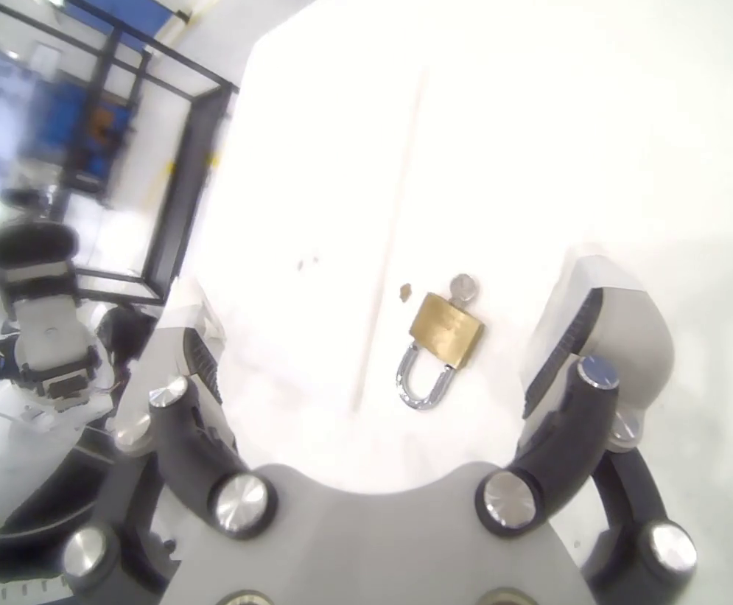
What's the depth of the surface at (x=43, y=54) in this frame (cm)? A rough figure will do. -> Maybe 287 cm.
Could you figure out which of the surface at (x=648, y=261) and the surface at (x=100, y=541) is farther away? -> It would be the surface at (x=648, y=261).
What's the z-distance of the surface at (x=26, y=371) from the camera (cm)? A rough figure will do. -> Approximately 26 cm.
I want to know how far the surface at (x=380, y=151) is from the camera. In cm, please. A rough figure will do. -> Somewhere near 30 cm.
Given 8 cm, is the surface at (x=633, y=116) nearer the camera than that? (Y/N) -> N.
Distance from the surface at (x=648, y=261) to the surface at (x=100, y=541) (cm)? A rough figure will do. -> Approximately 22 cm.
